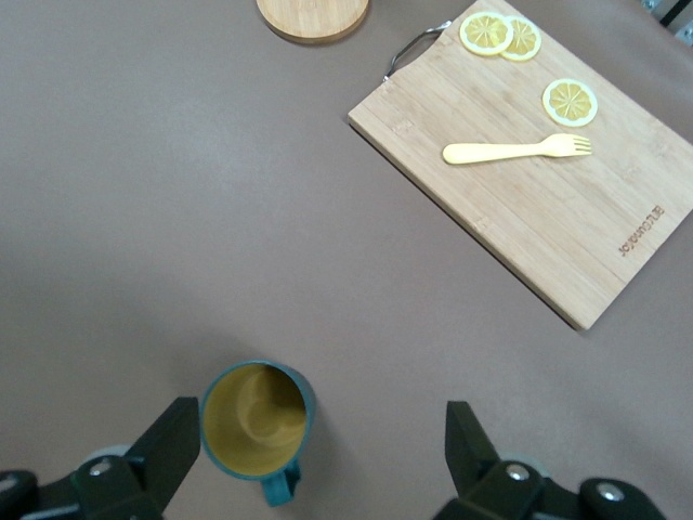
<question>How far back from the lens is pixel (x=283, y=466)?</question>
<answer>299 mm.</answer>
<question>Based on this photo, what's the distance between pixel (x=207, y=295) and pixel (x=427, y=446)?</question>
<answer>258 mm.</answer>
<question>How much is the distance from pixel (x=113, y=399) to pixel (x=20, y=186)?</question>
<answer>254 mm.</answer>
